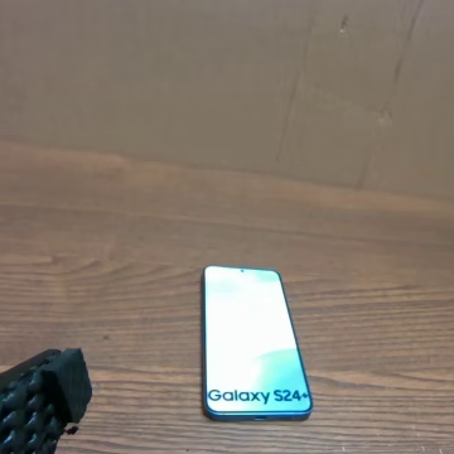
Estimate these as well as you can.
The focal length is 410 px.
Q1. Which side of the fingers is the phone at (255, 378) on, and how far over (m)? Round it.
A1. 0.01 meters to the left, approximately.

